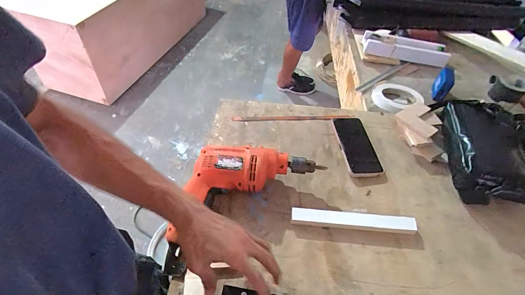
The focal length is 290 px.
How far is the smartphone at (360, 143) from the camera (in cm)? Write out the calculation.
Opposite edges: (343, 118), (369, 177)
Actual size across the view ~ 14.8 cm
Size in the image = sqrt((369 - 343)**2 + (177 - 118)**2) = 64 px
Distance from the camera = focal length * actual size / size in the image = 290 * 14.8 / 64 = 67.1 cm
